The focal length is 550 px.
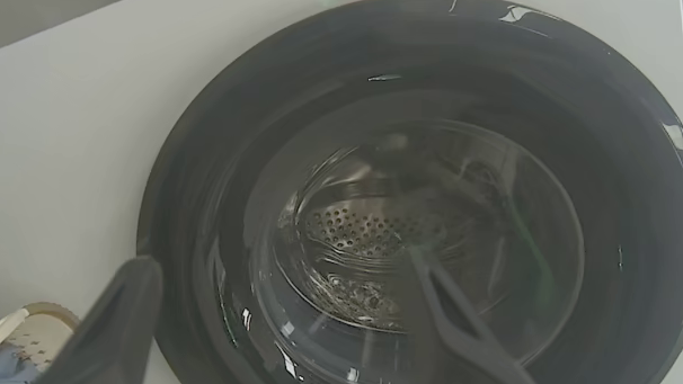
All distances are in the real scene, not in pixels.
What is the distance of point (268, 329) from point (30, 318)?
8.57 inches

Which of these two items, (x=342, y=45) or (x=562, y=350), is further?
(x=562, y=350)

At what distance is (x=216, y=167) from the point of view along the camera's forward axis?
443 mm

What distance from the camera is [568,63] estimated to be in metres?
0.403

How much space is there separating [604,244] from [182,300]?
36.7 centimetres

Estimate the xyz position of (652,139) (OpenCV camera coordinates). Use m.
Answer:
(0.224, -0.038, 0.419)

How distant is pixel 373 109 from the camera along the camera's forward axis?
1.479 feet

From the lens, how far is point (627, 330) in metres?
0.493

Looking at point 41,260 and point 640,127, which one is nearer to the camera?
point 640,127

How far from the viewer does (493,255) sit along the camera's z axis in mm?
539

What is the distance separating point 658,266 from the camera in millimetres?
464

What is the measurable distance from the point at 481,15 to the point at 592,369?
13.14 inches

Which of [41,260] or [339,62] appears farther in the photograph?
[41,260]

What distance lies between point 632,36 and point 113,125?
41.2cm

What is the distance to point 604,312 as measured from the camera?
1.633 ft

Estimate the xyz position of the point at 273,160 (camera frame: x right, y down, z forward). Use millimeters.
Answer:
(-57, -25, 460)

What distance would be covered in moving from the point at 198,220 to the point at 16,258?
208mm

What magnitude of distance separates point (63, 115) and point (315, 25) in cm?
22.9

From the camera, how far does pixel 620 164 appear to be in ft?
1.438

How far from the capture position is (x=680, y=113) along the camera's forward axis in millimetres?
454

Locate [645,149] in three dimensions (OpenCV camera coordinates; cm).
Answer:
(22.2, -3.1, 42.5)
